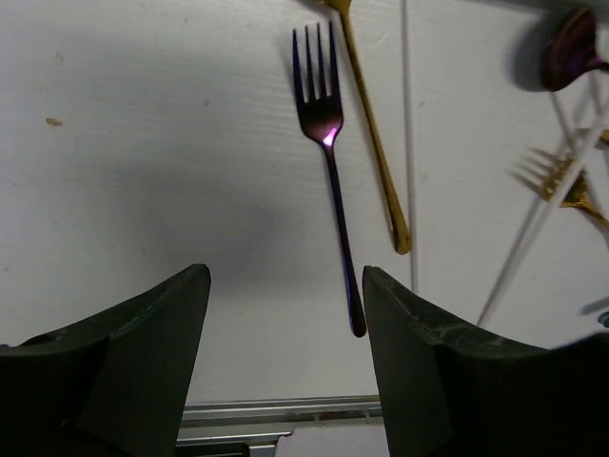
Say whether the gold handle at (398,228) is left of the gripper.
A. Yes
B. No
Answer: B. No
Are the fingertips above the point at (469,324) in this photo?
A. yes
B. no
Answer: A. yes
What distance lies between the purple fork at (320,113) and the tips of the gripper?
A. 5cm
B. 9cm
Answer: B. 9cm
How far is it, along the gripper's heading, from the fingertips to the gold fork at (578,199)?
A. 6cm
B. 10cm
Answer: B. 10cm
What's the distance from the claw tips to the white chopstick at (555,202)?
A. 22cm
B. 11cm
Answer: A. 22cm
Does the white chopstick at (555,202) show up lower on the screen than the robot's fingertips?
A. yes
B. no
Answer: B. no
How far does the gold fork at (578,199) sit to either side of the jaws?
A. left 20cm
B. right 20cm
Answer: B. right 20cm
